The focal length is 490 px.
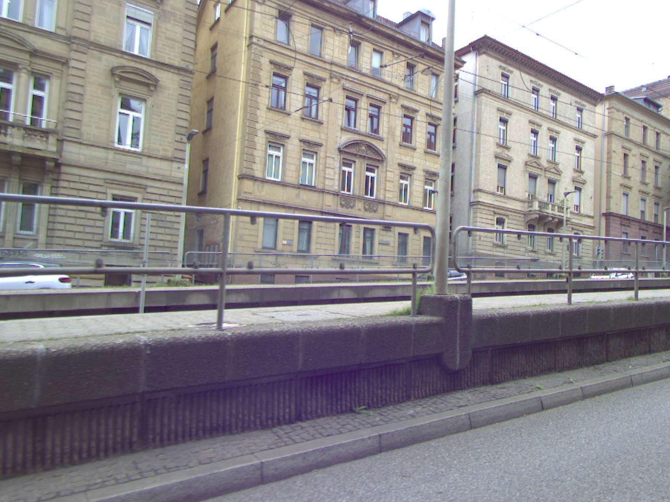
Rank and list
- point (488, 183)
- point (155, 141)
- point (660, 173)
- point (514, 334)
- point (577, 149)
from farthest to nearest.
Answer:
point (660, 173), point (577, 149), point (488, 183), point (155, 141), point (514, 334)

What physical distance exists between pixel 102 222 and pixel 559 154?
33.9 meters

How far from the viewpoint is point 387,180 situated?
94.6 feet

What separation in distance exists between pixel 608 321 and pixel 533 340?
1644 millimetres

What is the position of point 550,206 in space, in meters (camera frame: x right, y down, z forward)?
(16.21, -3.20, 36.74)

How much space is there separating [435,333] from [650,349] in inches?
180

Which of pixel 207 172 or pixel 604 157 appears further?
pixel 604 157

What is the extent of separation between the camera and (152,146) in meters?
21.5

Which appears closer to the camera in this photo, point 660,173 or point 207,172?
point 207,172

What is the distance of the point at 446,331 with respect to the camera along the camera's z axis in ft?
15.9

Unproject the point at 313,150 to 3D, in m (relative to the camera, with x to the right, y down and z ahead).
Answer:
(-1.14, -5.17, 26.30)

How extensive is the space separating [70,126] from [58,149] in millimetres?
1033

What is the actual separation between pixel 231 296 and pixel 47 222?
11584 millimetres

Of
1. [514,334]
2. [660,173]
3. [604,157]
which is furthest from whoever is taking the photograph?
[660,173]

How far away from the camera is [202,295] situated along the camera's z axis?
38.0ft

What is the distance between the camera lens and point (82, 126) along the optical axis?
1991cm

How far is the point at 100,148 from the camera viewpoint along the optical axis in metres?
20.3

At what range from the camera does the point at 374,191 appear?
28473 mm

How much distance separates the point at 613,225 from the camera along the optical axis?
4360cm

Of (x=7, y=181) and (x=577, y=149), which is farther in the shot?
(x=577, y=149)

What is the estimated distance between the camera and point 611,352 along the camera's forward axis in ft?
22.2

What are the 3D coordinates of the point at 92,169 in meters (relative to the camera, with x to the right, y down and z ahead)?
(-9.97, -3.24, 20.12)

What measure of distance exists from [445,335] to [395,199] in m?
24.9
